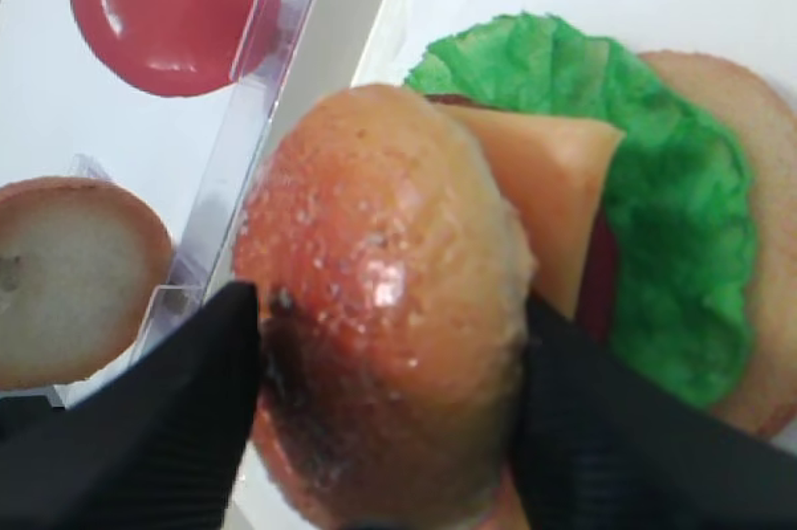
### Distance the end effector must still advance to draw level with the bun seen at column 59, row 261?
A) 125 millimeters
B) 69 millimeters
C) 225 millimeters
A

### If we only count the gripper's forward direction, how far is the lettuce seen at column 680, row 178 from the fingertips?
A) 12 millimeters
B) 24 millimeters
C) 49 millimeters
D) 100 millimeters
B

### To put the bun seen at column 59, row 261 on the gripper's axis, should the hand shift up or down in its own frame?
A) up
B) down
B

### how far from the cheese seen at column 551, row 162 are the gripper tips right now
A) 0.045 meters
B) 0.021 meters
A

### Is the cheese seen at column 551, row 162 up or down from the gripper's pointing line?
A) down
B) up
B

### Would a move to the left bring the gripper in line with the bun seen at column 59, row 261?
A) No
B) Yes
B

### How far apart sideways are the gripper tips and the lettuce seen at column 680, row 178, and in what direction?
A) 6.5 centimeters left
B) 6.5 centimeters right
B

